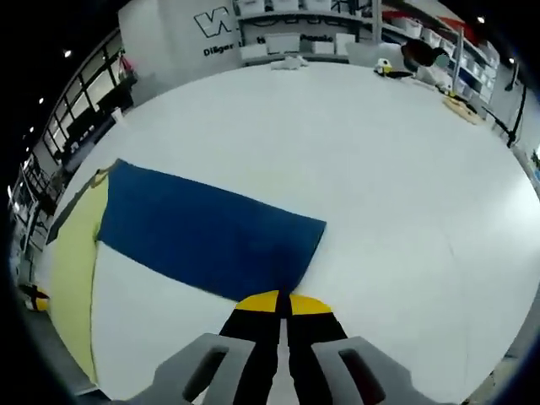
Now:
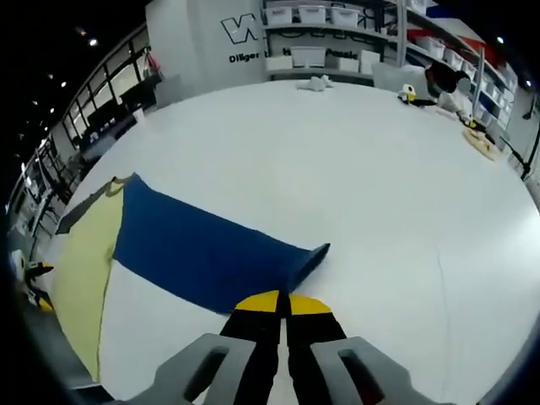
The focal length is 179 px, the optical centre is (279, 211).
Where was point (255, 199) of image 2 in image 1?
[238, 158]
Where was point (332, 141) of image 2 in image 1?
[309, 106]
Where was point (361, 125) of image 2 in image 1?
[338, 93]
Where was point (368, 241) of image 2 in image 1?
[356, 183]
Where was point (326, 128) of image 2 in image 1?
[304, 97]
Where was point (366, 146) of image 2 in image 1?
[344, 109]
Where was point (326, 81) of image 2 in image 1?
[301, 60]
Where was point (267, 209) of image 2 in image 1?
[251, 165]
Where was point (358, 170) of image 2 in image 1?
[337, 127]
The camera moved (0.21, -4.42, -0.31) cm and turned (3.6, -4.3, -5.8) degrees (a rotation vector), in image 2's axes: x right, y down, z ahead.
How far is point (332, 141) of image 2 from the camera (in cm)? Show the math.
In image 1: (309, 106)
Lens distortion: too large to triangulate
Depth ≈ 31.7 cm
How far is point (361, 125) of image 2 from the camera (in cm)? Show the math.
In image 1: (338, 93)
Lens distortion: too large to triangulate
Depth ≈ 36.3 cm
